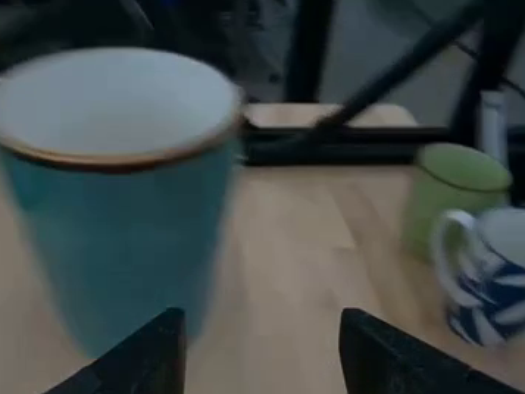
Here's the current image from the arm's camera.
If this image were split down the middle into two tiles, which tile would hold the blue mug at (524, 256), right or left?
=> right
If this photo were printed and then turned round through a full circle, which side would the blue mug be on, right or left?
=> right
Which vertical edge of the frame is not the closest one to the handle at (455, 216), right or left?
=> left
